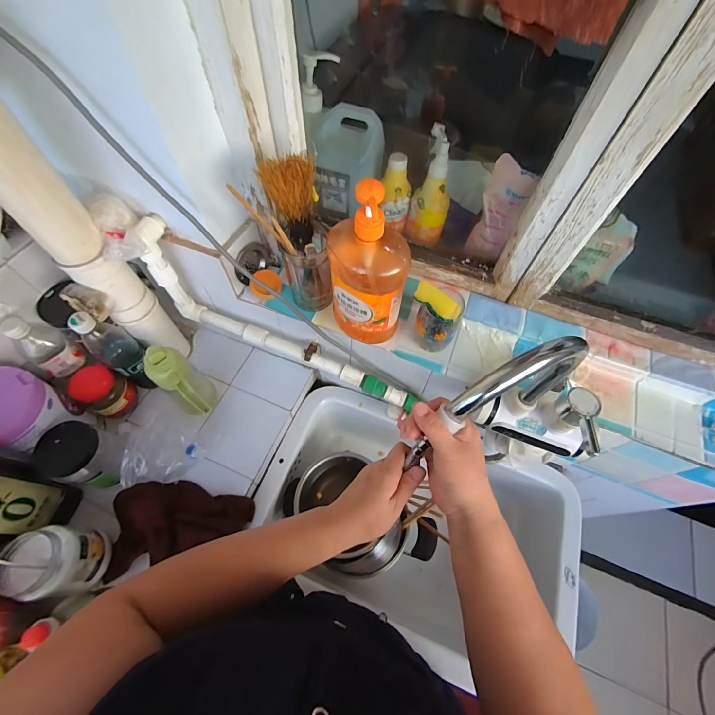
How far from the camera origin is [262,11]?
0.380 m

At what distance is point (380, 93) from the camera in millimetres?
1093

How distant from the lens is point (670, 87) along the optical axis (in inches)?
12.18

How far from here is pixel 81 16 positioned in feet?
1.063

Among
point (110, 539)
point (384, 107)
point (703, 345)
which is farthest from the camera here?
point (384, 107)

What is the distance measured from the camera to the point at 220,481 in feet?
2.057

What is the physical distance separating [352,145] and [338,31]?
100.7 cm

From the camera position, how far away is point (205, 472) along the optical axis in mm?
627

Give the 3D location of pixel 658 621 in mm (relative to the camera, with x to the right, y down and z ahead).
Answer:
(968, 848, 1089)

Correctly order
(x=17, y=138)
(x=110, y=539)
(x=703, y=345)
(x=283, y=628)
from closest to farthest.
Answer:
(x=283, y=628) < (x=17, y=138) < (x=703, y=345) < (x=110, y=539)

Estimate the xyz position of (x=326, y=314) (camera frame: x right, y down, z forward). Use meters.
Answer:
(-0.055, -0.077, 0.604)

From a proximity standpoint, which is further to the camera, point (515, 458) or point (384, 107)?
point (384, 107)

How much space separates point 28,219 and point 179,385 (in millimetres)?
287

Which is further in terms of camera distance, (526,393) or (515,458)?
(515,458)

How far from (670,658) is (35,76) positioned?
197.5 cm

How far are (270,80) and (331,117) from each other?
0.134 meters

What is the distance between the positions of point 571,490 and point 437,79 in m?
0.763

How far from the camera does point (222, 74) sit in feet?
1.319

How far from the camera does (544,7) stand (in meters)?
0.286

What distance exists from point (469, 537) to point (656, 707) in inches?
53.89

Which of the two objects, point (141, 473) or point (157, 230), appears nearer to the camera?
point (157, 230)

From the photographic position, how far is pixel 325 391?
0.775 metres

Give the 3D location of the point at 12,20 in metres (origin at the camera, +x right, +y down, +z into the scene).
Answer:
(-0.357, -0.349, 0.351)
